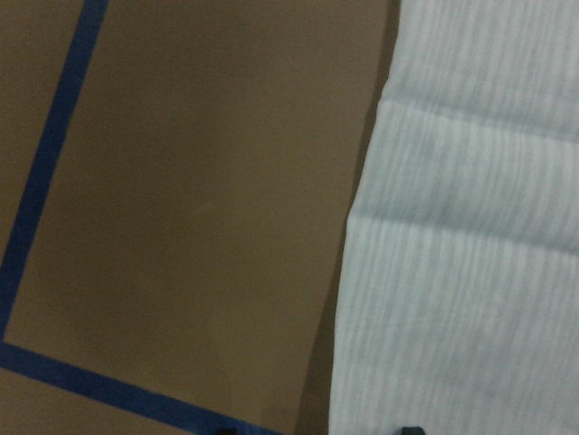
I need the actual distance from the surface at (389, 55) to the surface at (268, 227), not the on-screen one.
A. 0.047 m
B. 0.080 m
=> B. 0.080 m
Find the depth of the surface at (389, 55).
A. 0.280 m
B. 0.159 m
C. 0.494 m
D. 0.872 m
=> B. 0.159 m
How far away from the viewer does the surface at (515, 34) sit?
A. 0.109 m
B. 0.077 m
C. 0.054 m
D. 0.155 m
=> D. 0.155 m
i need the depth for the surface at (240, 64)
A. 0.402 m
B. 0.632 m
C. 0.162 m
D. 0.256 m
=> C. 0.162 m
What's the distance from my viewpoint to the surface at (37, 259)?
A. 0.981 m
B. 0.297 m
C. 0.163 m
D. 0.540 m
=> C. 0.163 m
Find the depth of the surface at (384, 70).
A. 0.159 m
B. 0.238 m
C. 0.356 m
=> A. 0.159 m
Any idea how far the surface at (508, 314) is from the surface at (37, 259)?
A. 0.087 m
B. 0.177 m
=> B. 0.177 m
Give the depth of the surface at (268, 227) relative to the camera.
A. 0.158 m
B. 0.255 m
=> A. 0.158 m
